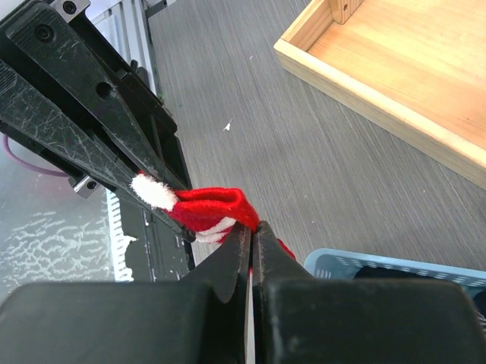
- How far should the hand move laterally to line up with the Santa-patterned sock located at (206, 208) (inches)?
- Just about 0.7 in left.
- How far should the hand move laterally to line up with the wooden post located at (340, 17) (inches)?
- Just about 4.7 in right.
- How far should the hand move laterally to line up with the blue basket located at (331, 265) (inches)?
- Just about 3.1 in right.
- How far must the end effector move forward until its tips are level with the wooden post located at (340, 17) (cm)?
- Looks like 39.1 cm.
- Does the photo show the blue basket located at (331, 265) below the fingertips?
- Yes.
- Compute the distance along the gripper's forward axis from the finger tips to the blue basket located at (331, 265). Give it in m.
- 0.073 m along the approach axis.
